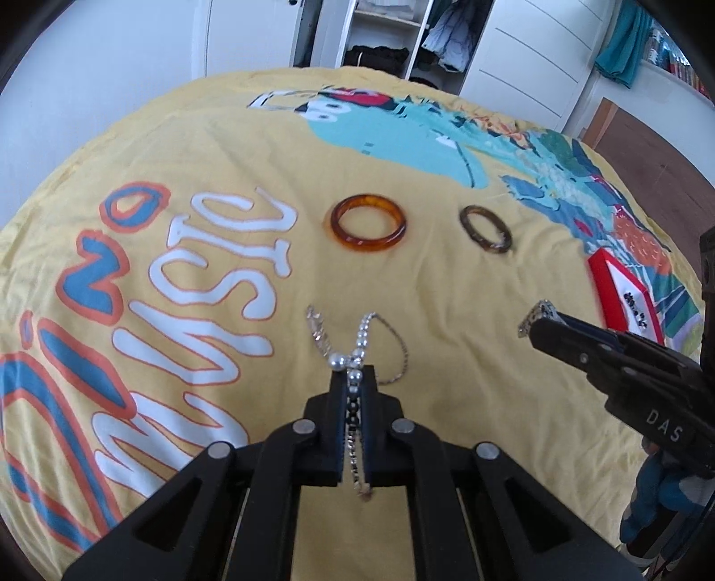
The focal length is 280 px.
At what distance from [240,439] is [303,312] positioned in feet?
0.319

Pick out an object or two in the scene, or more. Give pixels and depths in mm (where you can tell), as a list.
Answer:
- red box (624, 291)
- beaded silver chain (361, 343)
- yellow bedspread (447, 313): 225 mm

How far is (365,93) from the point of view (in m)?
0.557

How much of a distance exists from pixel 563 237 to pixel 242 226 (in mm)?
471

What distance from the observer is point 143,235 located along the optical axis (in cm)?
19.3

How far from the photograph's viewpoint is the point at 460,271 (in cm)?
25.5

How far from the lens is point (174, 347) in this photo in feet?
0.487

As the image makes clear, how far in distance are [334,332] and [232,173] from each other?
0.713 feet

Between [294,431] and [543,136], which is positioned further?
[543,136]

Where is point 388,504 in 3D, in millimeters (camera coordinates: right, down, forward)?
(20, 119, 128)

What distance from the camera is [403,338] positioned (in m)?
0.201

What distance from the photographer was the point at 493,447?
0.066m

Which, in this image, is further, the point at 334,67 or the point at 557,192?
the point at 334,67

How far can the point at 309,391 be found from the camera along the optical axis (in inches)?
6.33

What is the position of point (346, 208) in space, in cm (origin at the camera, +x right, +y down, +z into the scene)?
(-0.7, -9.5, 27.1)

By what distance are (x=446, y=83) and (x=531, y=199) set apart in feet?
5.043

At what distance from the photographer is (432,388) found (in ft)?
0.597

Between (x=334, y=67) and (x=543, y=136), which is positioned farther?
(x=334, y=67)
